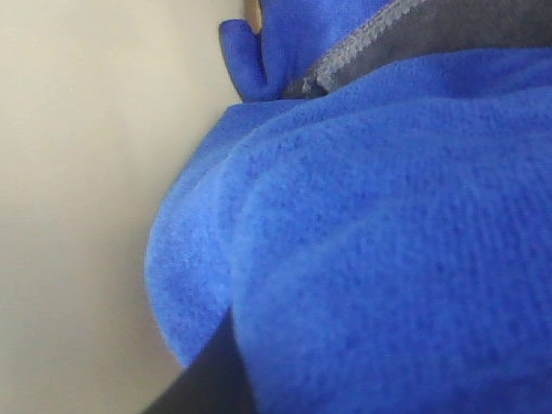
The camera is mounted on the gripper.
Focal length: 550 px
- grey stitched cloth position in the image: 499,0
